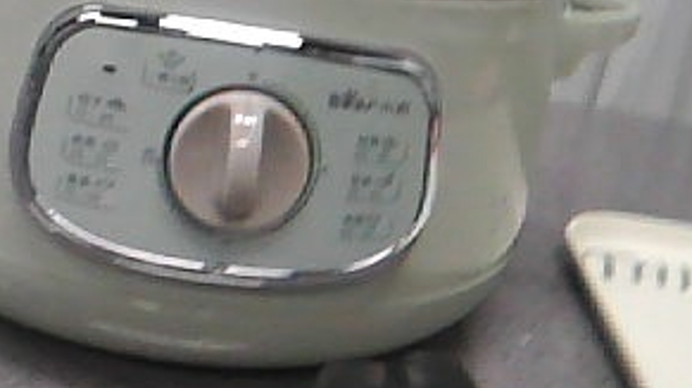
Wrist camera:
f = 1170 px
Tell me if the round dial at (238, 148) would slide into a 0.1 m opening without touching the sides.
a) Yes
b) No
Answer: a)
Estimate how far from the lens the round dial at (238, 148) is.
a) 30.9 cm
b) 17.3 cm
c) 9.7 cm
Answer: a)
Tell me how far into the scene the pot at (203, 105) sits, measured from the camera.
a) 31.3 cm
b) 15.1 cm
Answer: a)
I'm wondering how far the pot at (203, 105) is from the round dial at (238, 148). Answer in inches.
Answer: 0.6 in
